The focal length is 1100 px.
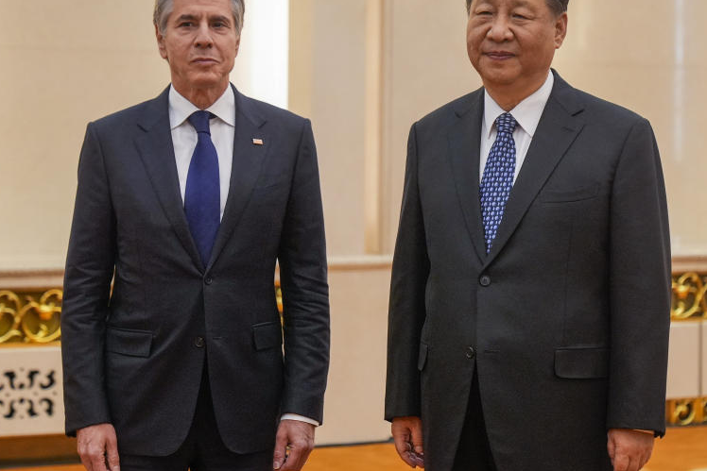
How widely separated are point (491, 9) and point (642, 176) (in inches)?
18.3

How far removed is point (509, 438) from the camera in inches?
87.5

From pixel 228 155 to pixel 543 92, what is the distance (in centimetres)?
71

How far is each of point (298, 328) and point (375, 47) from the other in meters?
3.85

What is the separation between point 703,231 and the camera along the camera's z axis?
698 centimetres

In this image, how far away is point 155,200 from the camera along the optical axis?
2.38 meters

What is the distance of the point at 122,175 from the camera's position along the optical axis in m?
2.41

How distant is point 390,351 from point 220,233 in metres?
0.46

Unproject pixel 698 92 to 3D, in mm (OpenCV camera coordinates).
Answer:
(2193, -906, 6915)

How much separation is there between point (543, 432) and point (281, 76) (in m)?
4.30

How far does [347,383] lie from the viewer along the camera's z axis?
18.3 ft

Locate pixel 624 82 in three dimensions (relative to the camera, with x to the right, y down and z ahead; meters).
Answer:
(1.69, -0.96, 6.80)

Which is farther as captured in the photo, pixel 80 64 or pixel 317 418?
pixel 80 64

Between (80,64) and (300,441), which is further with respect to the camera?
(80,64)

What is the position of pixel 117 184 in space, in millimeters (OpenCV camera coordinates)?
(-516, -112, 2407)

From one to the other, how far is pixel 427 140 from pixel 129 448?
936 millimetres

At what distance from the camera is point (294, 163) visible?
8.21ft

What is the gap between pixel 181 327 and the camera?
2369 millimetres

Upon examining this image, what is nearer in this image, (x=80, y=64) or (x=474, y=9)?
(x=474, y=9)

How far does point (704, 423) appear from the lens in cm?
614

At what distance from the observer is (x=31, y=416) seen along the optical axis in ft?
16.9
